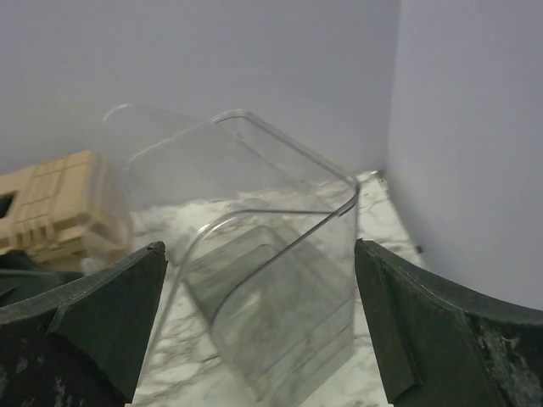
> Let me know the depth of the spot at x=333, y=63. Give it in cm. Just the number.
65.1
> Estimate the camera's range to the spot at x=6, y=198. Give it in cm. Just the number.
57.8
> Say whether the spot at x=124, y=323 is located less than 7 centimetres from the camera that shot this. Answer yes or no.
No
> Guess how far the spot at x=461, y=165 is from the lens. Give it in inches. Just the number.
19.7
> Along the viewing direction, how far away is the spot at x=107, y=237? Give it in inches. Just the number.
22.8
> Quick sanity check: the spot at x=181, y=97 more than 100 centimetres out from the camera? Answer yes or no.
No
